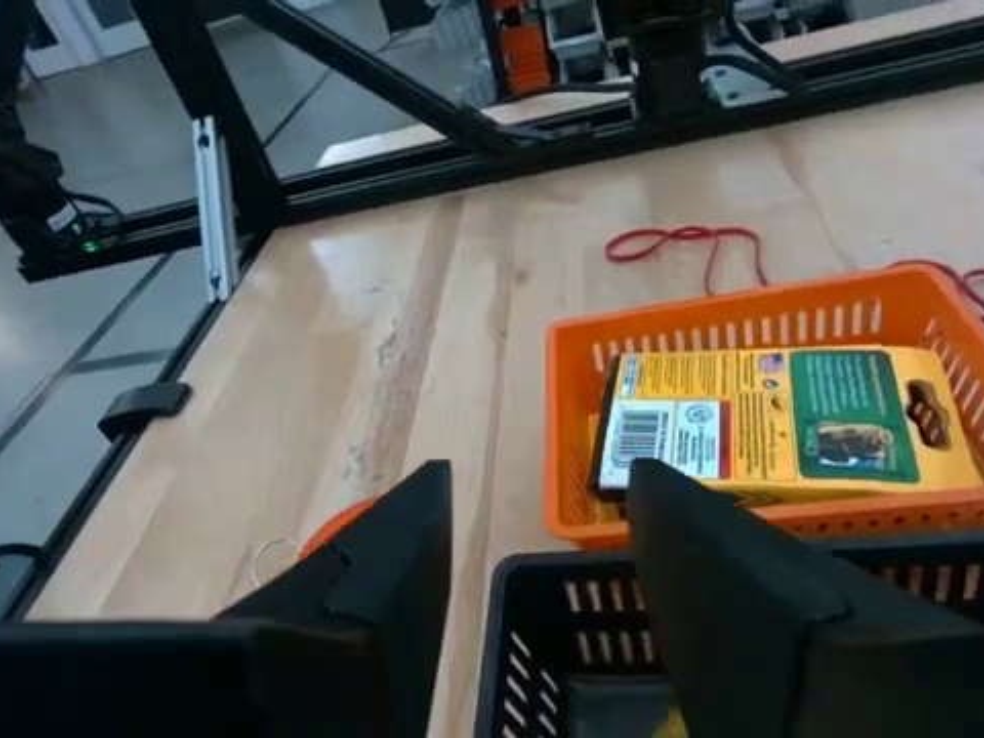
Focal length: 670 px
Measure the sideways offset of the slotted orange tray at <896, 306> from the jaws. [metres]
Right: 0.157 metres.

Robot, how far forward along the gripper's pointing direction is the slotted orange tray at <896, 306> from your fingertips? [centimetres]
About 15.8 centimetres.

